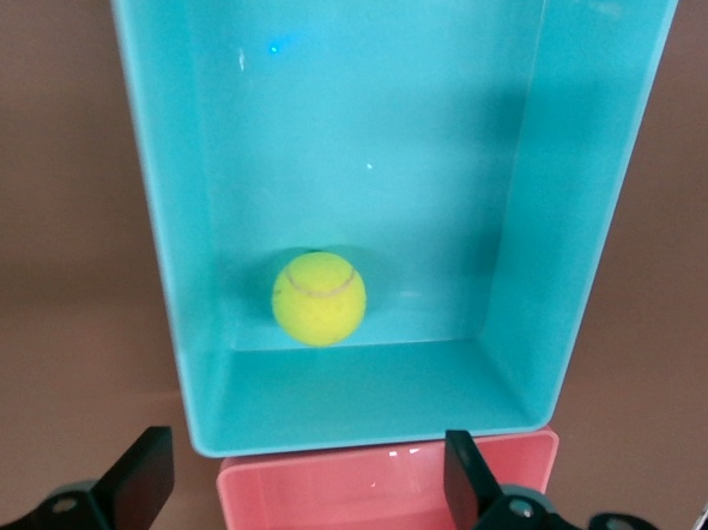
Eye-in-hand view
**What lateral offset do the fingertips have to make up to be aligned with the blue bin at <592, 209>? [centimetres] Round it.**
15 cm right

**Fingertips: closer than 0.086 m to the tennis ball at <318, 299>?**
no

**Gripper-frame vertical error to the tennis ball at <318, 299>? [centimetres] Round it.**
3 cm up

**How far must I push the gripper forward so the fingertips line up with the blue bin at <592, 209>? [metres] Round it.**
0.10 m

